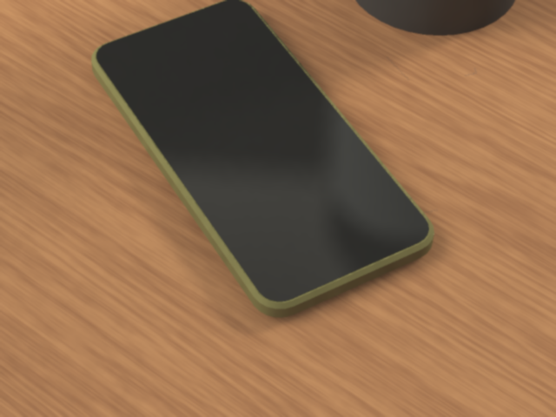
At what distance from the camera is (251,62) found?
60.3 centimetres

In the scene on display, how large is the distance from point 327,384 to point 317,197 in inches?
3.07

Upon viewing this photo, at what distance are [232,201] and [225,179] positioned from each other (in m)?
0.011

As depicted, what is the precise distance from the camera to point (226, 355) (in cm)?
51.9

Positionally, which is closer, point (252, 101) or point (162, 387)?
point (162, 387)

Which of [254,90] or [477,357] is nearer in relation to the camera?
[477,357]

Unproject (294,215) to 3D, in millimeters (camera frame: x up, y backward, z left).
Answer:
(-2, -551, -6)

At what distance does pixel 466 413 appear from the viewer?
50.5cm

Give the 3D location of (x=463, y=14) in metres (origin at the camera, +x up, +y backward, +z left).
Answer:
(0.080, -0.620, -0.077)

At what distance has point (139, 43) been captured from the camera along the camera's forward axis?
61.0 centimetres

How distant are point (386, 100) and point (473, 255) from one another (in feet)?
0.278

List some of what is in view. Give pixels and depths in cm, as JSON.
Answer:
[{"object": "phone", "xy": [261, 157], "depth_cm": 56.9}]

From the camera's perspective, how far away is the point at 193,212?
0.555 metres

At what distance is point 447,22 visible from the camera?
622 mm

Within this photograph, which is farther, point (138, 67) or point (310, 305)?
point (138, 67)

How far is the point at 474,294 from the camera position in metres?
0.539

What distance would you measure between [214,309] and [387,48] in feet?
0.501

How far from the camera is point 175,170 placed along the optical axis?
0.564 metres
